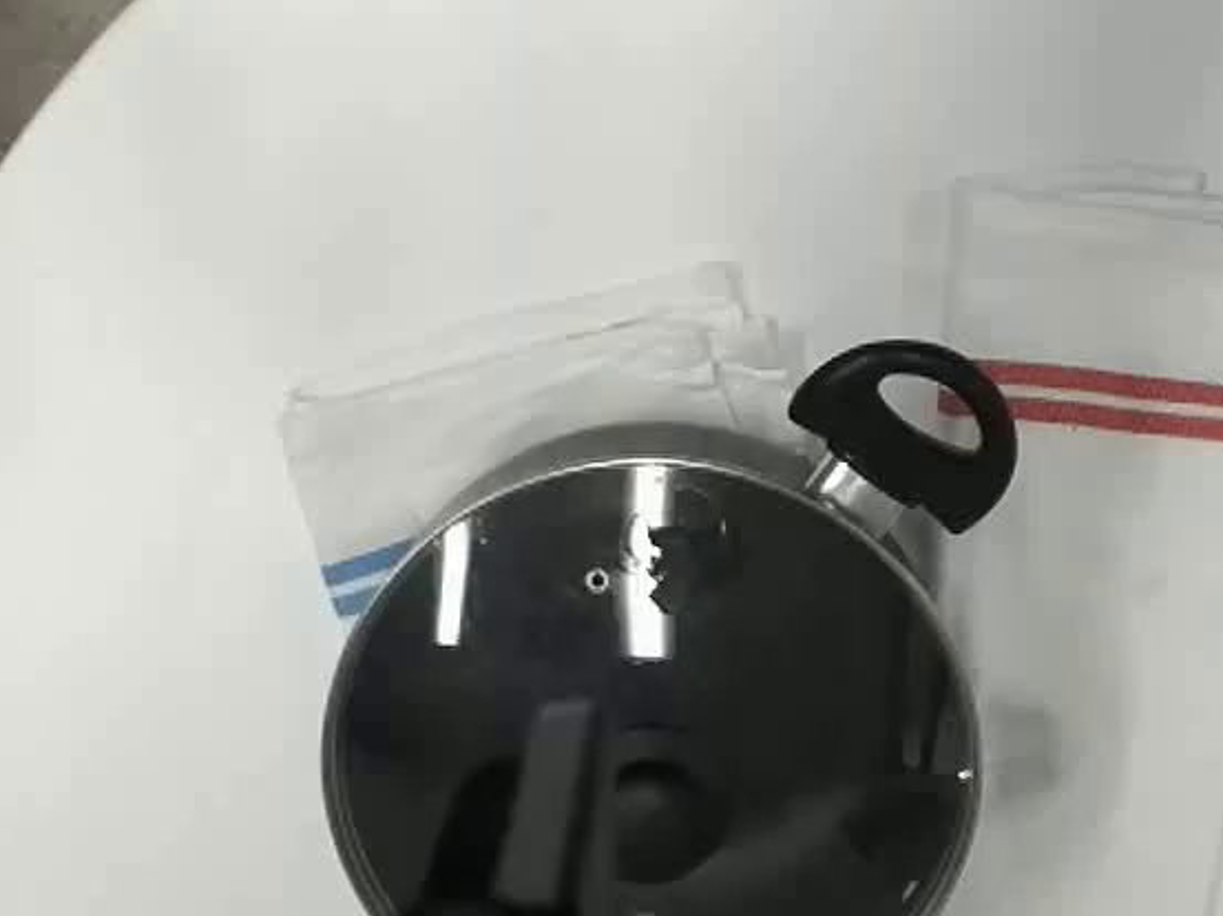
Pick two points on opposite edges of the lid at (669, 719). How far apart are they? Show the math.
Physical span ≈ 24.5 cm
Edges: (357, 630), (974, 807)
Apparent span = √((974 − 357)² + (807 − 630)²) = 642 px
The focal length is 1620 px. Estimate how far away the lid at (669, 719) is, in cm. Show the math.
Distance from the camera = focal length × physical span / apparent span = 1620 × 24.5 / 642 = 61.8 cm
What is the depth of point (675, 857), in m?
0.642
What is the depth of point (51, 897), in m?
0.754
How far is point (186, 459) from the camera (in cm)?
69.4
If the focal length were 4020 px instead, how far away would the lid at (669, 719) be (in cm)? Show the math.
Distance from the camera = focal length × physical span / apparent span = 4020 × 24.5 / 642 = 153.4 cm
